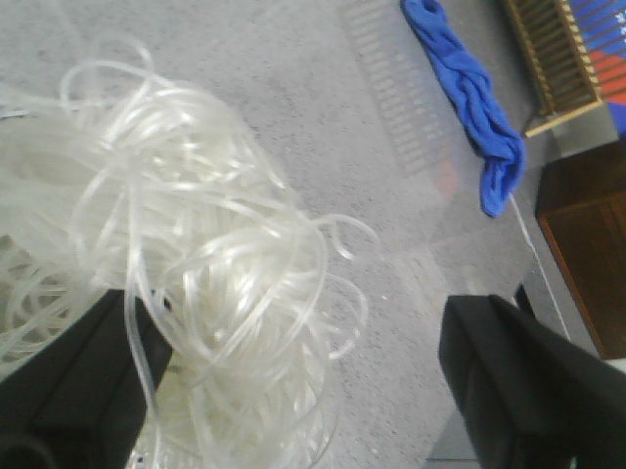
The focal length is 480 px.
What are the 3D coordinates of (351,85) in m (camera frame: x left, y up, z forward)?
(-0.039, 0.132, 0.499)

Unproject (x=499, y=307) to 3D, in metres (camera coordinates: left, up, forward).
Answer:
(-0.037, -0.019, 0.096)

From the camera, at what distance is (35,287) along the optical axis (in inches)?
6.80

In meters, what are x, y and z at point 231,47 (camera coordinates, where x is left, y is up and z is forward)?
(0.062, 0.125, 0.363)

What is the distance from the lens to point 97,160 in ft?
0.525

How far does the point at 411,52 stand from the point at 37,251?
0.596 m

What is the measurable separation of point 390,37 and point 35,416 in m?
0.626

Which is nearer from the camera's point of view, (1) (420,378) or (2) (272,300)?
(2) (272,300)

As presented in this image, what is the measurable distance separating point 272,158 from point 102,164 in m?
0.211

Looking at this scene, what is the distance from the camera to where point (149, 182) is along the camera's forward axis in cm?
15.1

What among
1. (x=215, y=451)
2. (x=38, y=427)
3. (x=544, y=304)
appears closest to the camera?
(x=38, y=427)

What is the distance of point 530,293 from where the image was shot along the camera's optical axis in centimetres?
78.1

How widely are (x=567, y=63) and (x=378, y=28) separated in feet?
2.366

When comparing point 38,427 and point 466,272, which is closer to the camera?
point 38,427

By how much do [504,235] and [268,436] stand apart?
0.686 meters

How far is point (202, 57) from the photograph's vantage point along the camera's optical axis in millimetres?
336

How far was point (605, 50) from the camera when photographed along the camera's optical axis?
1.022 metres

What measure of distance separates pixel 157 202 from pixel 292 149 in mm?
248

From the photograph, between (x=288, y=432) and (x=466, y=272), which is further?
(x=466, y=272)

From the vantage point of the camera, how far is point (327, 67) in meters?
0.469

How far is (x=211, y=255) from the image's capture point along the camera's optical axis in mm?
140

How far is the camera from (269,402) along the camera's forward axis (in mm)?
146

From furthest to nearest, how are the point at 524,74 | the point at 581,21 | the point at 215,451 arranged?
the point at 524,74 > the point at 581,21 > the point at 215,451
